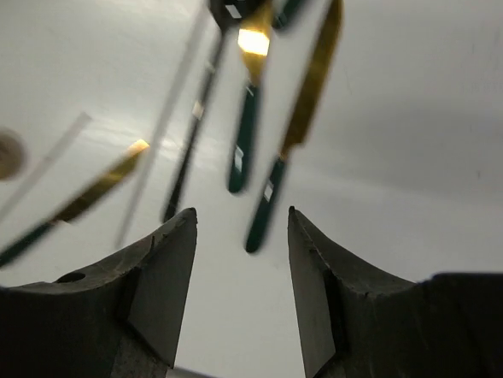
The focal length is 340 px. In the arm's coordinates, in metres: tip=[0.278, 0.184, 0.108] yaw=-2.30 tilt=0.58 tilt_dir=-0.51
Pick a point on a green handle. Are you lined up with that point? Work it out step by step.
Green handle: pixel (267, 194)
Spot straight below the gripper: (266, 159)
Offset right in the picture ≈ 0.001 m
Offset up in the picture ≈ -0.027 m
Picture right, in the arm's axes = (cos(yaw), sin(yaw)) = (cos(-2.30), sin(-2.30)) = (-0.666, -0.746)
Picture up, in the arm's axes = (-sin(yaw), cos(yaw)) = (0.746, -0.666)
Move = offset right · picture right + offset up · picture up = 0.001 · (-0.666, -0.746) + (-0.027) · (0.746, -0.666) = (-0.021, 0.017) m
Goal = tip + move = (0.278, 0.184) + (-0.021, 0.017) = (0.257, 0.201) m
Distance to move = √((-0.021)² + 0.017²) = 0.027 m
Lined up (within 0.02 m)? 0.027 ≥ 0.02, so no
